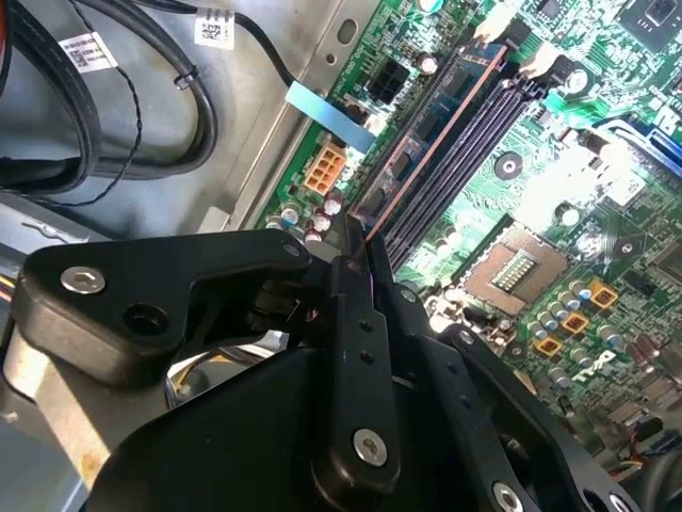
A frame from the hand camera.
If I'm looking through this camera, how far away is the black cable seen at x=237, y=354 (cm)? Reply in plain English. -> The distance between the lens and the black cable seen at x=237, y=354 is 23.2 centimeters.
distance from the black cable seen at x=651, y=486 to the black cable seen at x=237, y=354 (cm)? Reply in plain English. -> The segment joining the black cable seen at x=651, y=486 and the black cable seen at x=237, y=354 has a length of 21.2 centimeters.
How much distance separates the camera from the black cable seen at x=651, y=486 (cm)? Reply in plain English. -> Looking through the camera, the black cable seen at x=651, y=486 is about 19.4 centimeters away.
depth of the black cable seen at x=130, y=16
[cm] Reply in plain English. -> The camera's distance to the black cable seen at x=130, y=16 comes out to 14.7 centimeters.
